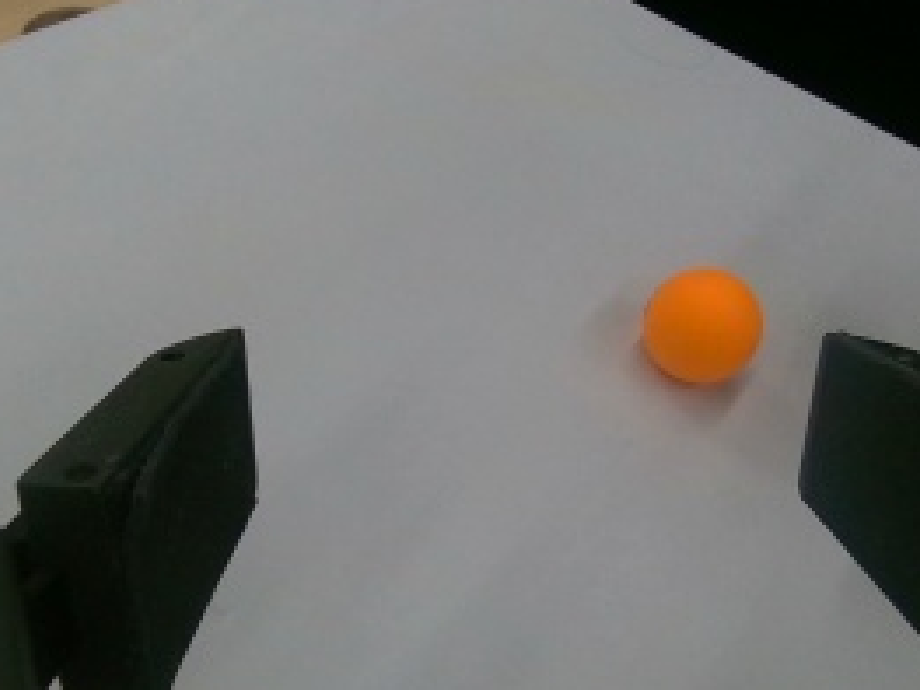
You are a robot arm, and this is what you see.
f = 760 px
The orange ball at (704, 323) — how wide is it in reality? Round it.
About 4 centimeters.
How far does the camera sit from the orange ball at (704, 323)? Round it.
Maybe 25 centimeters.
